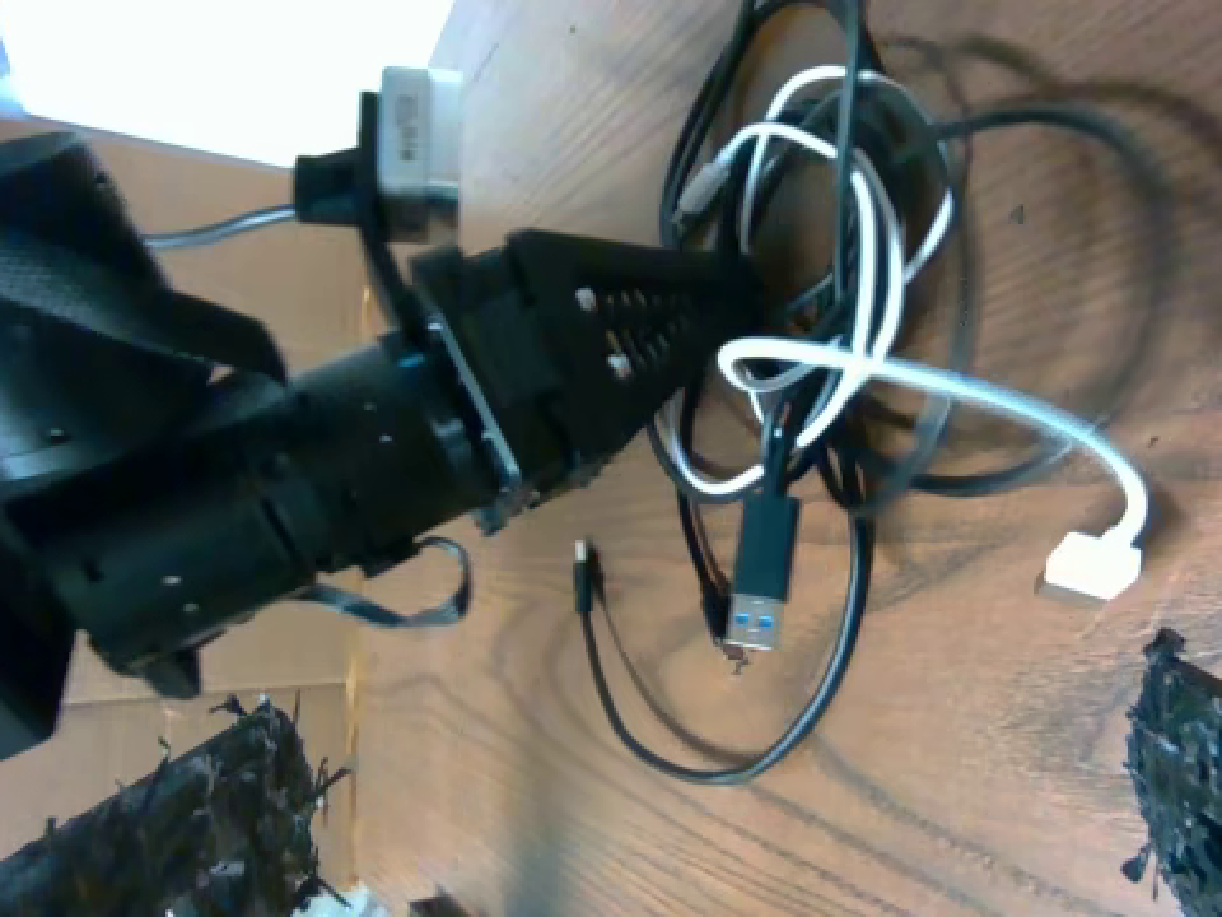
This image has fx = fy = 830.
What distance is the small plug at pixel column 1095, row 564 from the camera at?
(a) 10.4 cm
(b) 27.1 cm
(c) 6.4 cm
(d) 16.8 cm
d
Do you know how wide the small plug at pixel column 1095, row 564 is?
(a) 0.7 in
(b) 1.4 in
a
